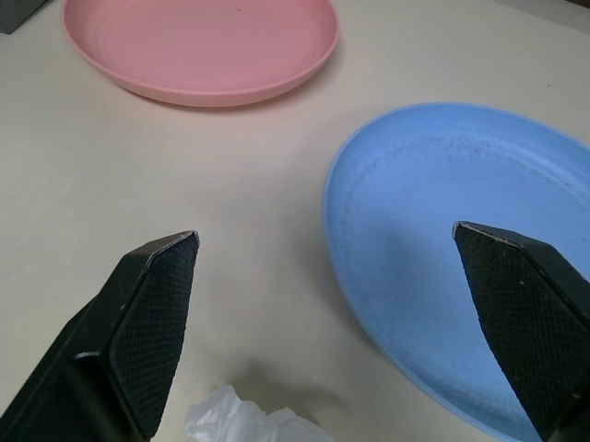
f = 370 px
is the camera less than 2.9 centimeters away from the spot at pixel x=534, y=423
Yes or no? No.
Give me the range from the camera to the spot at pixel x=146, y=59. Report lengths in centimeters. 26.8 centimeters.
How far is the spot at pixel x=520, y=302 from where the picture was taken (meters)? 0.073 meters.
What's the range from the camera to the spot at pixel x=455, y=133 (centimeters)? 24.1 centimeters.
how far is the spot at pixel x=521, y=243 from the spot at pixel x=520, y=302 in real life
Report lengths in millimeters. 12 millimeters.
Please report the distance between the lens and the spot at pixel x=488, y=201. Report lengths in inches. 8.6 inches.
